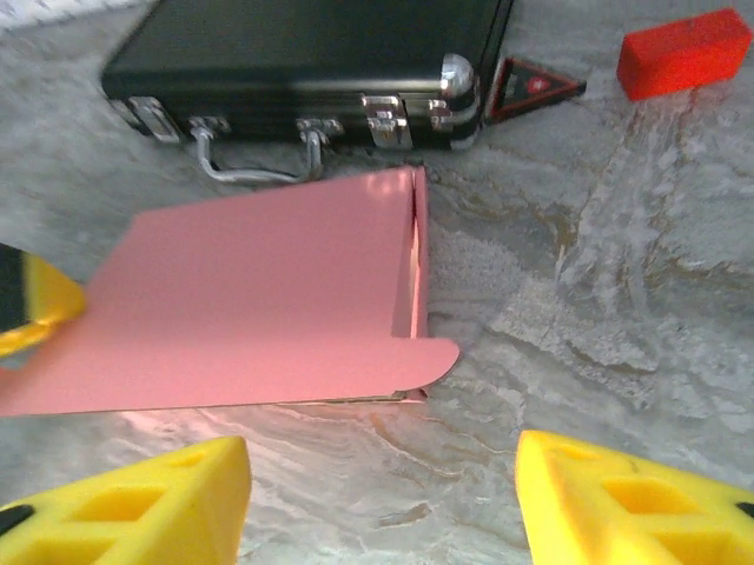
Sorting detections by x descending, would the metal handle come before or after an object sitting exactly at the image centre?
After.
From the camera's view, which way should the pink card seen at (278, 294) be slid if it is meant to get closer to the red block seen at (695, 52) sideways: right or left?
Right.
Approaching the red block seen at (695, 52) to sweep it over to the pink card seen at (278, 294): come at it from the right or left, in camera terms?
Right.
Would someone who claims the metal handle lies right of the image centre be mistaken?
Yes.
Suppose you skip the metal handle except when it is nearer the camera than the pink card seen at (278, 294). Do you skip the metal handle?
Yes.
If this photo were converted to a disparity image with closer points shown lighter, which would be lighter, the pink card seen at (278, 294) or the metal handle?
The pink card.
